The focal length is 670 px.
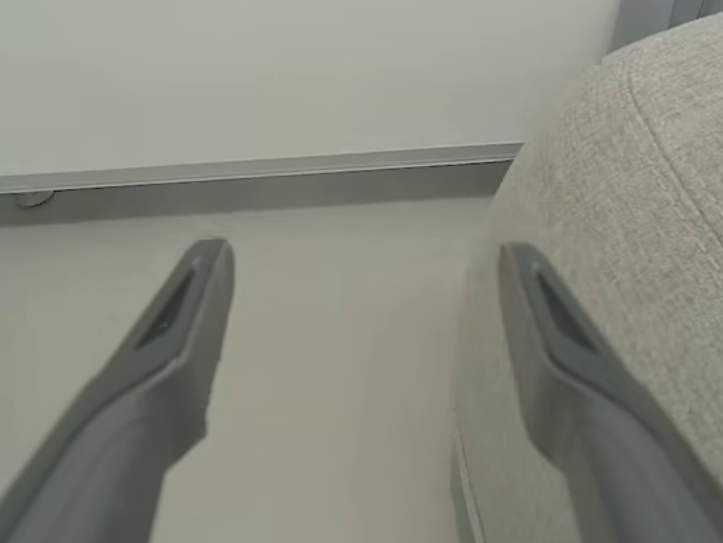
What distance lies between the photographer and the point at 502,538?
0.912 ft

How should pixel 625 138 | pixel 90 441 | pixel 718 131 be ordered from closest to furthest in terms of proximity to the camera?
pixel 90 441 → pixel 718 131 → pixel 625 138

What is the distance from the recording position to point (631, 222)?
0.651 ft

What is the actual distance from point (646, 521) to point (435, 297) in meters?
0.51

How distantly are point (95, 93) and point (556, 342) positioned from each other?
51.9 cm

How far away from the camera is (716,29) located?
23.2cm

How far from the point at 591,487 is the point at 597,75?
0.21m

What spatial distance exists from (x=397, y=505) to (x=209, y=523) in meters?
0.12

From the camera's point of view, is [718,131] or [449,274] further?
[449,274]

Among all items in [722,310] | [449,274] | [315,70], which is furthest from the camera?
[449,274]

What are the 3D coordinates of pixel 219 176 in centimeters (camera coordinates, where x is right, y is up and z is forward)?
(-12.8, 8.6, 59.4)

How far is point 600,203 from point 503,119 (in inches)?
14.87

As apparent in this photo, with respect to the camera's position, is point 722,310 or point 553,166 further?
point 553,166

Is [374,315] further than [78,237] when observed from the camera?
No

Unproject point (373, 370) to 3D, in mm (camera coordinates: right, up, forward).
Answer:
(9, -76, 527)

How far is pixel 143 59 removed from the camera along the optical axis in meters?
0.50

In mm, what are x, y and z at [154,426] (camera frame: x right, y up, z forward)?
(-25, -18, 81)

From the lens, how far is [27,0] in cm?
45.9

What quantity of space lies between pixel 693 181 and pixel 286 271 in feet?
1.44

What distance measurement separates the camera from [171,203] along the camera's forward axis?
0.66 meters

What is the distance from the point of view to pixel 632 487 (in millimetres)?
70

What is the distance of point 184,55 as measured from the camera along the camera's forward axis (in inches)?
19.78

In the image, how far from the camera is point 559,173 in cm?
23.6
